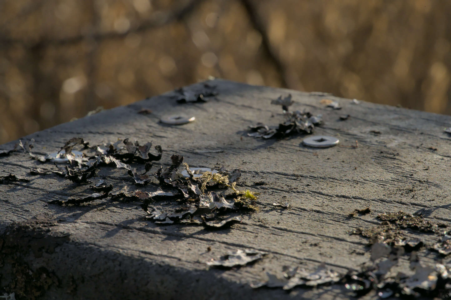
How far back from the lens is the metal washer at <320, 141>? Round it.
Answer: 0.22m
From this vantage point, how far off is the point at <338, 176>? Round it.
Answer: 0.20m
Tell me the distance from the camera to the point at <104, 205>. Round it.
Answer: 0.18m
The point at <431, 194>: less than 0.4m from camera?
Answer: Yes
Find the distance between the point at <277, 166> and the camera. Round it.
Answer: 0.20m
